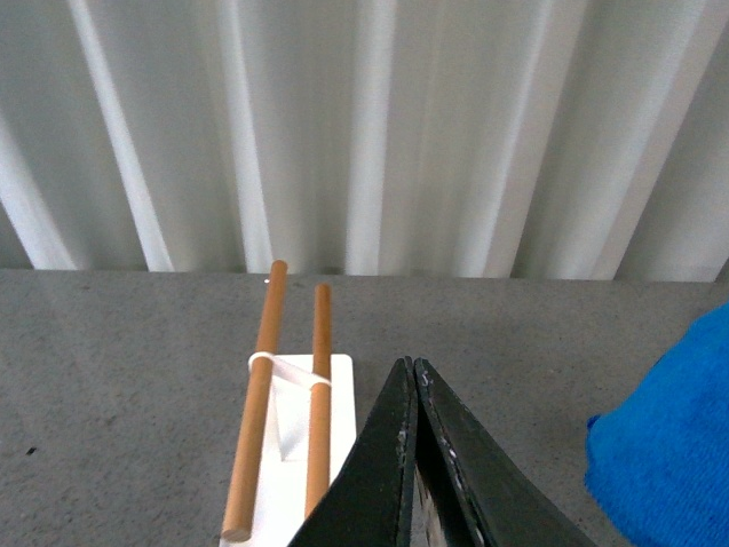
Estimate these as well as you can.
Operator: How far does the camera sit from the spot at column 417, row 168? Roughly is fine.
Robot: 58 cm from the camera.
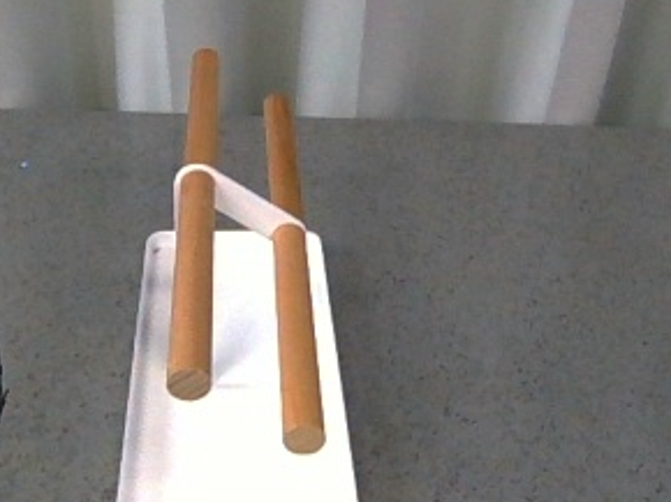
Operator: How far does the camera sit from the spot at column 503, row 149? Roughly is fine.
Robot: 72 cm from the camera.
